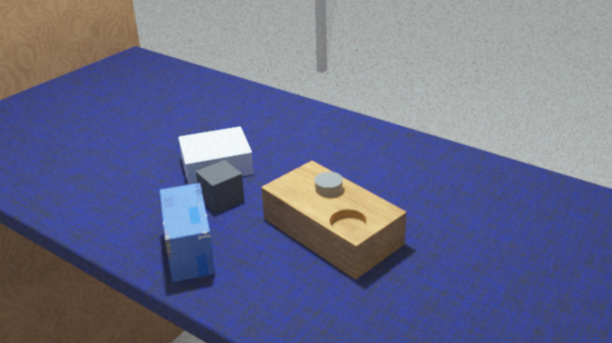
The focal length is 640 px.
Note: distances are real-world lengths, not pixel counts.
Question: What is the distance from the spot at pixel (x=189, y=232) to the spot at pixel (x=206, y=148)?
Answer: 23.7 centimeters

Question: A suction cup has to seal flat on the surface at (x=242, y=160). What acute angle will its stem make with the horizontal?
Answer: 0°

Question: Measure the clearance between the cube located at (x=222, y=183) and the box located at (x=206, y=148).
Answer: 1.9 centimeters

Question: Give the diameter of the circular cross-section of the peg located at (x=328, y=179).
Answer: 3.7 centimeters

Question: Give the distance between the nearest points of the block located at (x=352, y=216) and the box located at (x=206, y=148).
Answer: 9.6 centimeters

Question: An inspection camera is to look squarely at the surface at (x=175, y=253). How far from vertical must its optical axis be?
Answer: 90°

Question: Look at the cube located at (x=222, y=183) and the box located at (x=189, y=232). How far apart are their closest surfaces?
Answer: 2.4 centimeters

